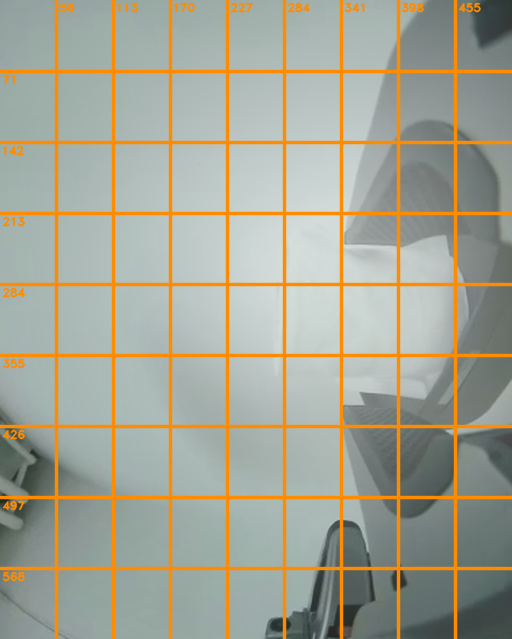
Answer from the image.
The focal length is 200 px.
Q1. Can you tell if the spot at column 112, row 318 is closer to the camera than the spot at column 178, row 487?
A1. Yes

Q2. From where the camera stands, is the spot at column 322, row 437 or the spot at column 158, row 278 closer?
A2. The spot at column 158, row 278

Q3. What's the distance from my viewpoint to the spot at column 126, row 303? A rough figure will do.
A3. Approx. 7 in

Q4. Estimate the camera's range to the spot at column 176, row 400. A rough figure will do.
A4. Approx. 10 in

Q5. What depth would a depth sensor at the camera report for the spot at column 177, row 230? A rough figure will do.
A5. Approx. 6 in

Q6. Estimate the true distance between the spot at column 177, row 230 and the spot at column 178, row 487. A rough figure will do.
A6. Approx. 26 in

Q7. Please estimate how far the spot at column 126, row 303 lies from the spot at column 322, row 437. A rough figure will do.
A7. Approx. 12 in

